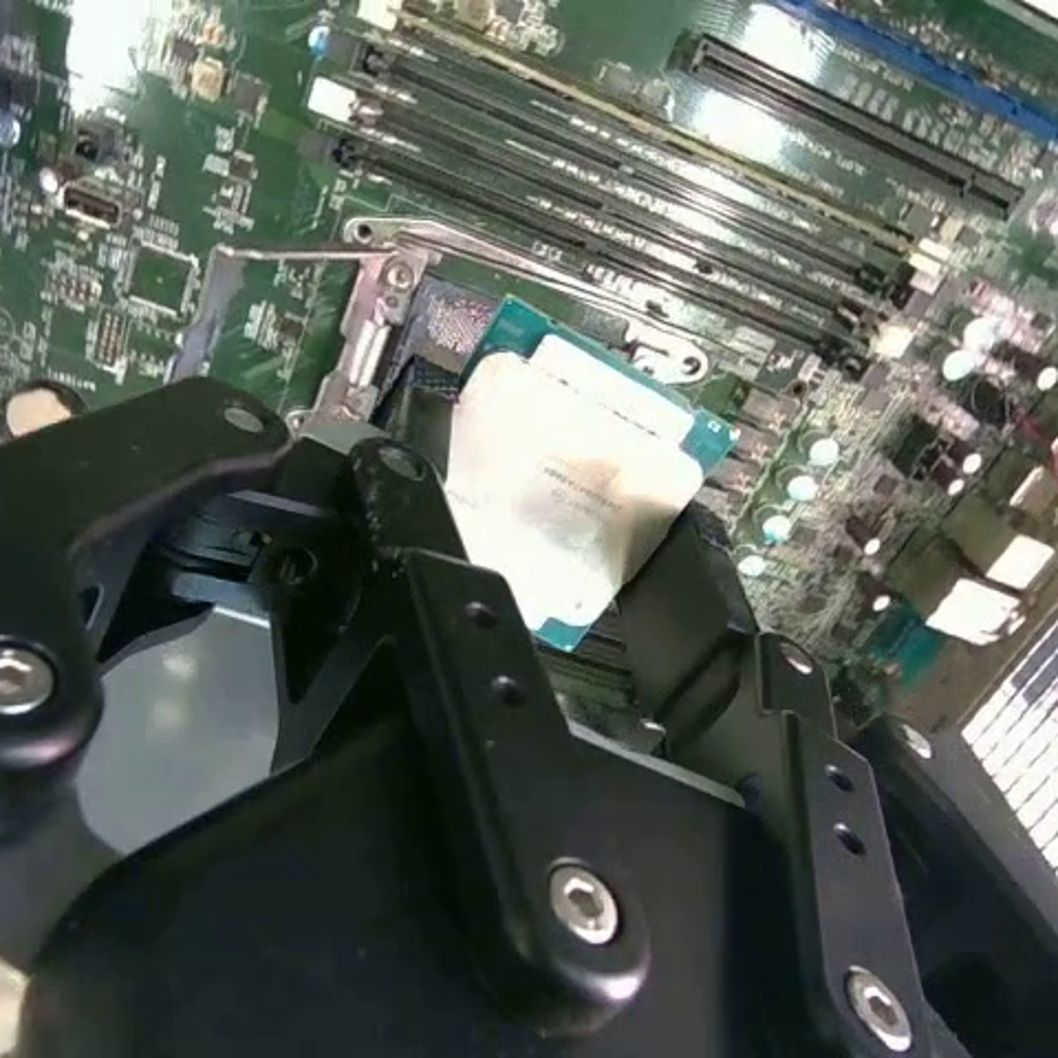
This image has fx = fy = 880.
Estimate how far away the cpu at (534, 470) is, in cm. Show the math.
True size ~ 4.0 cm
Edges: (453, 420), (655, 545)
Size in the image = sqrt((655 - 453)**2 + (545 - 420)**2) = 238 px
Depth = focal length * true size / size in the image = 880 * 4.0 / 238 = 14.8 cm
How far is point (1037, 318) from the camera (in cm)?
23.6
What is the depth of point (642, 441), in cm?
14.1
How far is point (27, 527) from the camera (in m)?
0.077
